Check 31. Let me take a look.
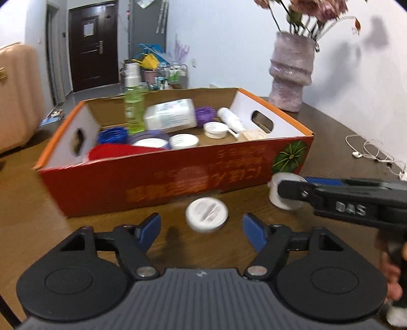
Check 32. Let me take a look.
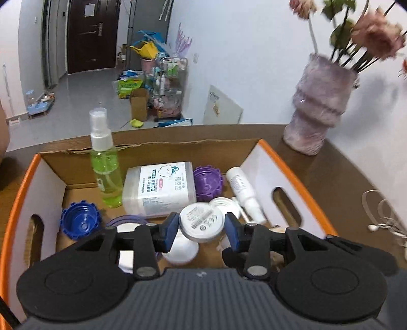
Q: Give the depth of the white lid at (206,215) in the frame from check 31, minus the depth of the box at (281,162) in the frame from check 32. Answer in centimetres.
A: -5.8cm.
